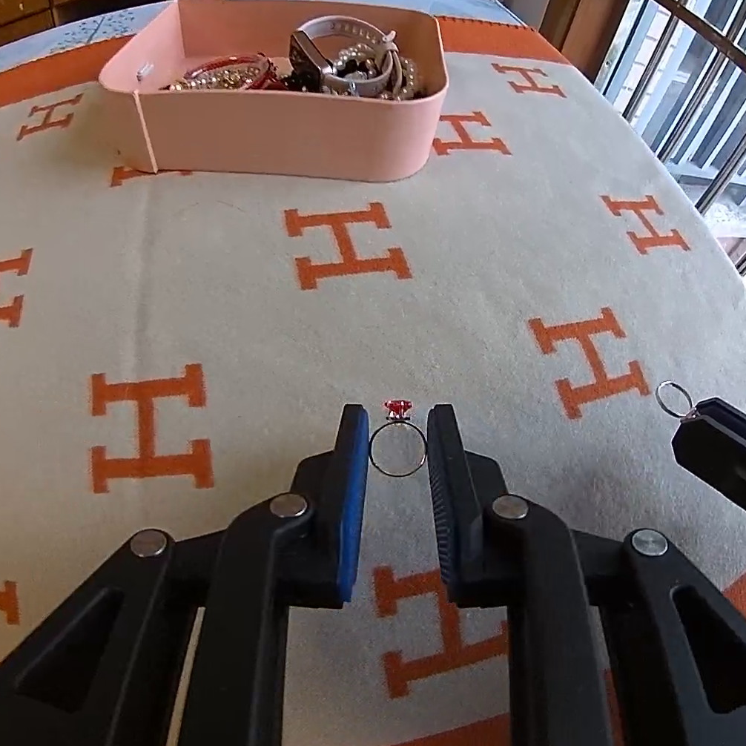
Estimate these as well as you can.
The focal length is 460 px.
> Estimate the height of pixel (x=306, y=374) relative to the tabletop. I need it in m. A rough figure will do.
0.00m
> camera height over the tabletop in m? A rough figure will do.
0.15m
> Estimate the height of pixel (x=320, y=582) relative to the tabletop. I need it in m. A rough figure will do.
0.07m
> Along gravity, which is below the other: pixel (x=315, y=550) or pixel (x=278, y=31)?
Pixel (x=278, y=31)
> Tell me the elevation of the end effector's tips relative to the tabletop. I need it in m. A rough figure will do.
0.02m
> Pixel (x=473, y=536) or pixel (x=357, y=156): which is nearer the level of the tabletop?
Pixel (x=357, y=156)
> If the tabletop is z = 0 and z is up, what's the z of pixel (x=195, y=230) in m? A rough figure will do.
0.00m
